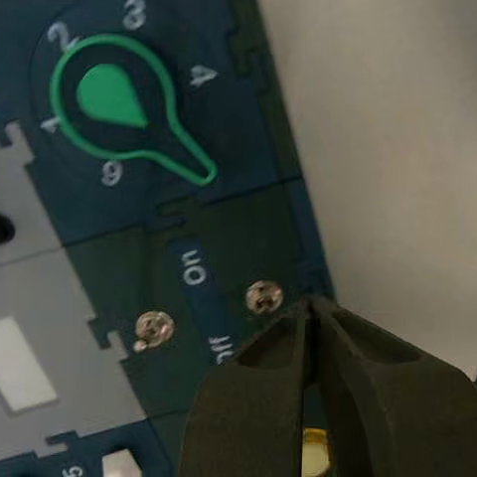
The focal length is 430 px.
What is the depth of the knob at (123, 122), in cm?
15.4
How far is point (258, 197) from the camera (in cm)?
18.9
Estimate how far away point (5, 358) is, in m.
0.206
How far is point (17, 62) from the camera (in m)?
0.161
